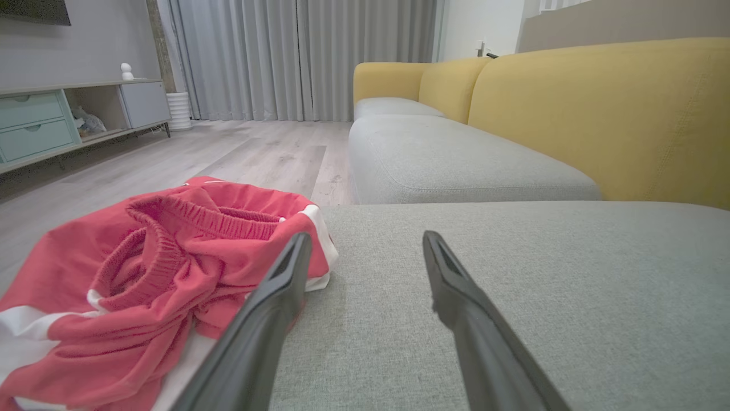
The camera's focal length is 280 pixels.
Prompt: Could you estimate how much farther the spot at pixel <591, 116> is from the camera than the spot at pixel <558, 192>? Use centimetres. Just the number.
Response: 10.1

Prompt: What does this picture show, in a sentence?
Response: It shows a gripper above a grey and yellow sofa with a crumpled red and white garment on it, in a living room.

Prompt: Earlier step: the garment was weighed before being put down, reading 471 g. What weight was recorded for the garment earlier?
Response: 471 g

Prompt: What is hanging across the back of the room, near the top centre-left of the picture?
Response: Those are long grey curtains.

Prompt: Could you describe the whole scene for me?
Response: A gripper is held over the grey seat of a sofa with a yellow backrest, and a crumpled red and white garment lies on the left of the seat. Beyond it is a living room with a pale wood floor, grey curtains and a low cabinet with light green drawers along the left wall.

